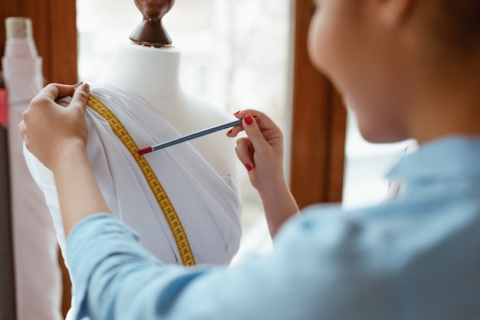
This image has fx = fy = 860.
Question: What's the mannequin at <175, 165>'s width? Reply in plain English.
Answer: The width across the mannequin at <175, 165> works out to 0.41 m.

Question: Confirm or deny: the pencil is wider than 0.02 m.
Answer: nope

